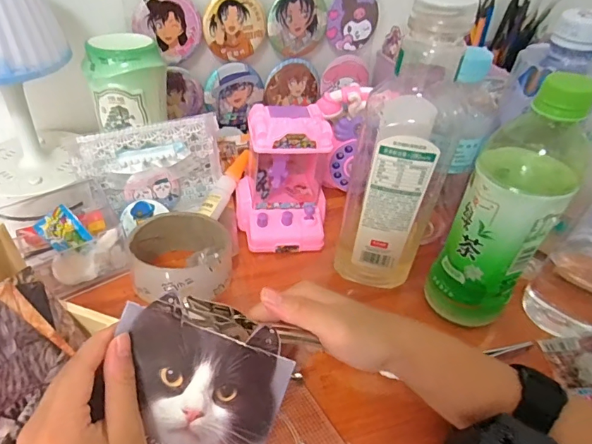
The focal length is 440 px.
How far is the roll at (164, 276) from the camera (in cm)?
41.5
